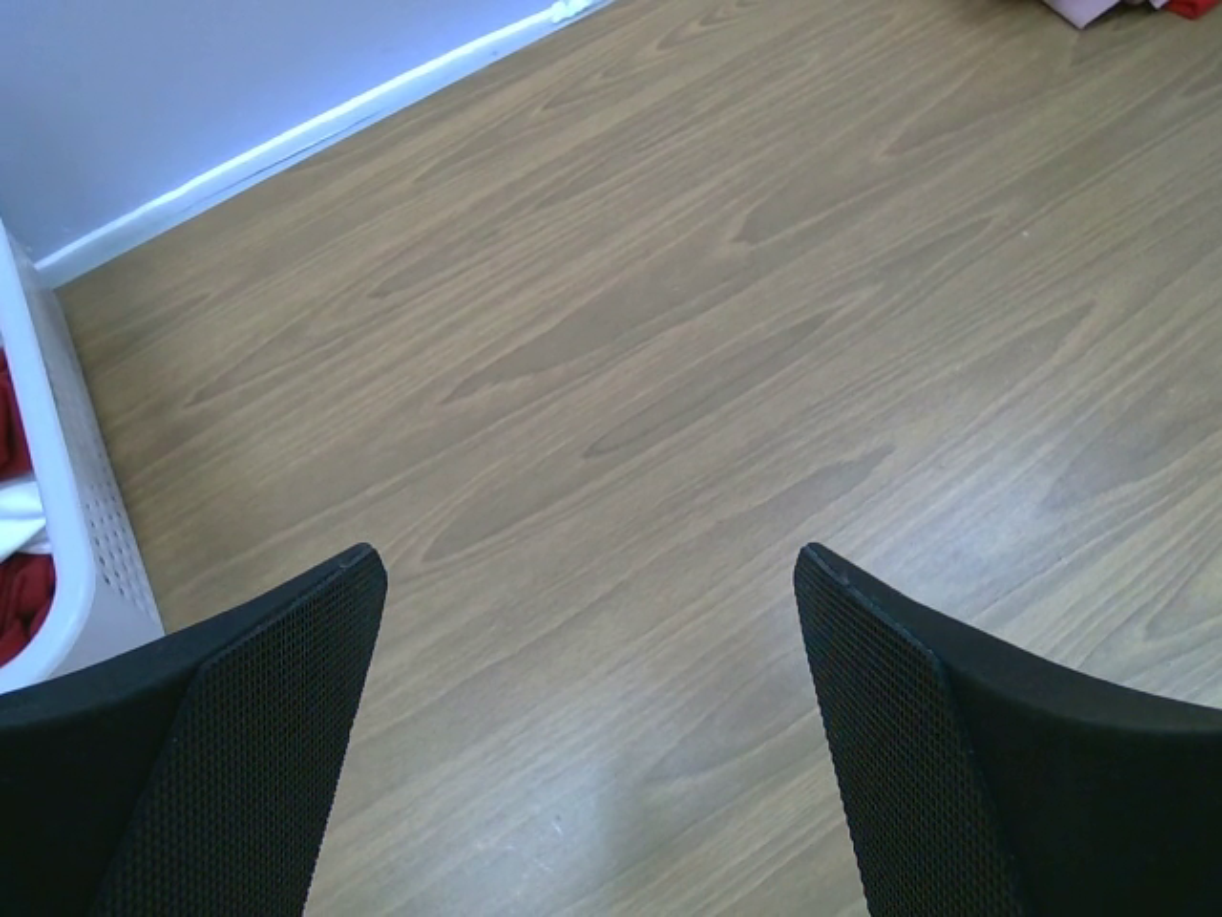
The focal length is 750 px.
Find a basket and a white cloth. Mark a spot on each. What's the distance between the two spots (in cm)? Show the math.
Basket: at (104, 612), depth ~ 29.4 cm
White cloth: at (23, 524), depth ~ 35.2 cm
Gap in the image plane ~ 8.5 cm
Depth gap = 35.2 - 29.4 = 5.8 cm
Straight-line distance = sqrt(gap in the image plane**2 + depth gap**2) = sqrt(8.5**2 + 5.8**2) = 10.3 cm
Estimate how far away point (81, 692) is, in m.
0.077
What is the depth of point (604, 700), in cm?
33.3
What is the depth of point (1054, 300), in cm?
38.7
